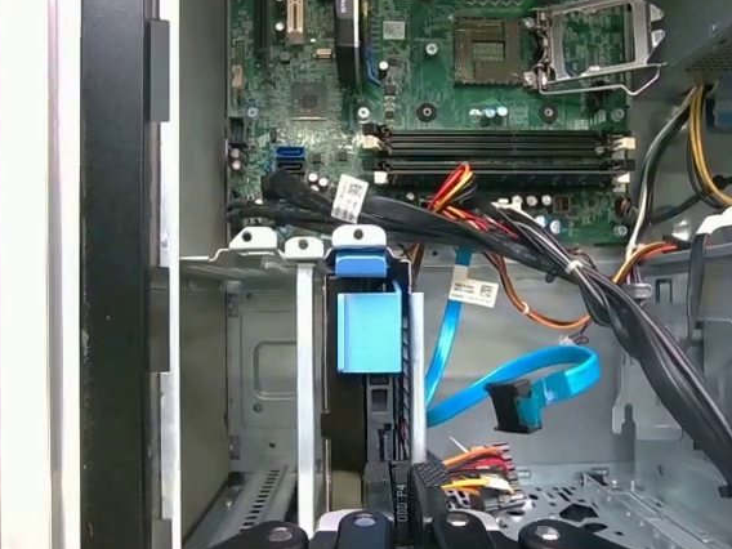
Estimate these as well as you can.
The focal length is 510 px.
Prompt: Which is farther out, point (539, 168) or point (121, 434)?
Response: point (539, 168)

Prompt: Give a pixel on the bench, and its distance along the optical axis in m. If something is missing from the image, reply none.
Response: none

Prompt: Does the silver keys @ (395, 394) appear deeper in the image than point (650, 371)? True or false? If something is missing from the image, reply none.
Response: none

Prompt: Distance between point (445, 25) and the motherboard @ (477, 92) please
If something is missing from the image, reply none.
Response: around 0.046 m

